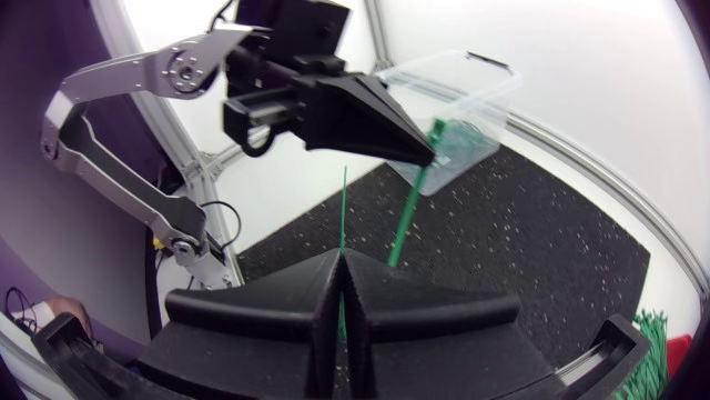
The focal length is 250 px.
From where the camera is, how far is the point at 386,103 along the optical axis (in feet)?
0.521

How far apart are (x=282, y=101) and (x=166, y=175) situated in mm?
858

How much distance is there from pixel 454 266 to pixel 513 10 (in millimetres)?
543

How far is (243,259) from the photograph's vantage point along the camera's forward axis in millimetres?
430

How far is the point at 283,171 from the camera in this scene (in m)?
0.610

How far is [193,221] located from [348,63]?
701mm

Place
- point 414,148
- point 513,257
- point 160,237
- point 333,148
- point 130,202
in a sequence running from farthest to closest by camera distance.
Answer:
point 513,257 → point 160,237 → point 130,202 → point 333,148 → point 414,148

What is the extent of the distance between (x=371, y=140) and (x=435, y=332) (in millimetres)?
135

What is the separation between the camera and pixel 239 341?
0.037 m

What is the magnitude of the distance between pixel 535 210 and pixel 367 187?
0.325 metres

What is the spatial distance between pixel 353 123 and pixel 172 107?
2.060 feet

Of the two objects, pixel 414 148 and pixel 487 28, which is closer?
pixel 414 148

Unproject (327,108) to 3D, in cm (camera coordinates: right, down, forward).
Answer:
(-1.1, -5.0, 15.3)

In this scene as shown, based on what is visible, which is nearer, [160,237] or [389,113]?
[389,113]

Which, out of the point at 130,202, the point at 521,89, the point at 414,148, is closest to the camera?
the point at 414,148

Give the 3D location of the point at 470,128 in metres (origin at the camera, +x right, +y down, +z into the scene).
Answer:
(0.205, -0.096, 0.366)

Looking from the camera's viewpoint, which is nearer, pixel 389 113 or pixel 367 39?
pixel 389 113

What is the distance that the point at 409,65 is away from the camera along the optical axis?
1.442 ft

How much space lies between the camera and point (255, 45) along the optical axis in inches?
6.92

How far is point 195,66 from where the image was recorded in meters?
0.170

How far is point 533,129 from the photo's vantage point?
18.19 inches

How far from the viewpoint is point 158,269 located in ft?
1.493

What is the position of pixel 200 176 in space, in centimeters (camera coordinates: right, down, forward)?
(-40.6, -3.2, 62.8)
